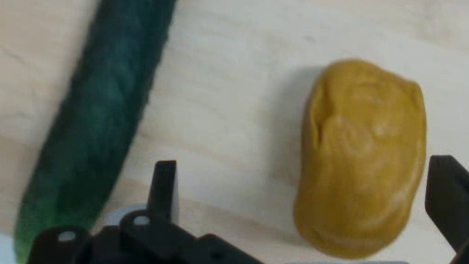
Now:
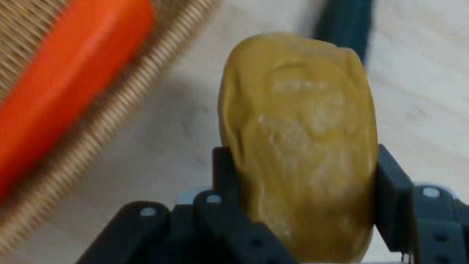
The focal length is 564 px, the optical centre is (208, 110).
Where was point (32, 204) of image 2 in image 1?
out of view
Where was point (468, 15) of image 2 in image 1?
out of view
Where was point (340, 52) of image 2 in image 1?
moved
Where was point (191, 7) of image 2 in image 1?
out of view
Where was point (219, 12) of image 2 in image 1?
out of view
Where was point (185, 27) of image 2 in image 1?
out of view
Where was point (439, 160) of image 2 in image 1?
out of view
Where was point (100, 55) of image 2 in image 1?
out of view
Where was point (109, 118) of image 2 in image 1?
out of view
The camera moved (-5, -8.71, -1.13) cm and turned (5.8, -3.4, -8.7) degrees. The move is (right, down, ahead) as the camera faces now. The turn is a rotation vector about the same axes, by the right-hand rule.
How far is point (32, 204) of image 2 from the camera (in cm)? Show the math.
In image 1: out of view, so can't triangulate
Depth by eye ~ 24.9 cm
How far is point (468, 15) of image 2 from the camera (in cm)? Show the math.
In image 1: out of view, so can't triangulate
Depth by eye ~ 35.2 cm
